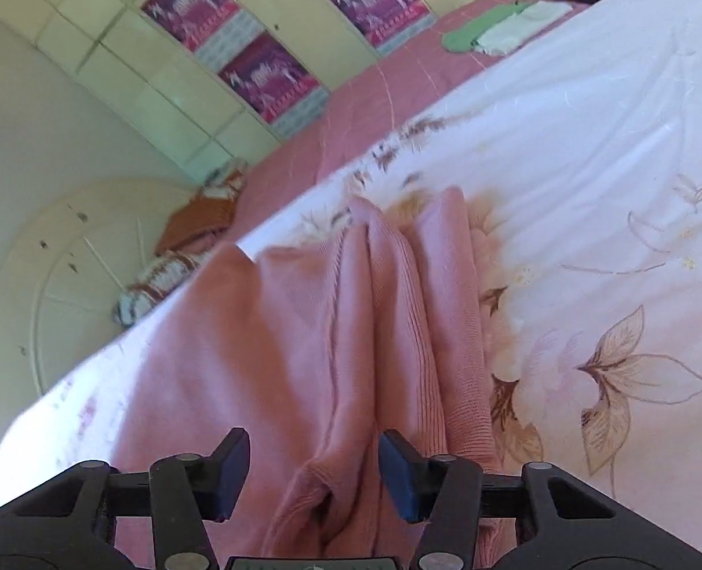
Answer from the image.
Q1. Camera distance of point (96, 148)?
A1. It's about 1.979 meters away.

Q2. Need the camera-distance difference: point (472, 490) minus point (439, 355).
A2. That's about -0.115 meters.

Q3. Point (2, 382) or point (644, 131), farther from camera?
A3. Looks like point (2, 382).

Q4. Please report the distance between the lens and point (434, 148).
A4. The depth is 0.333 meters.

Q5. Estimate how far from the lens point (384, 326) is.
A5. Looks like 0.205 meters.

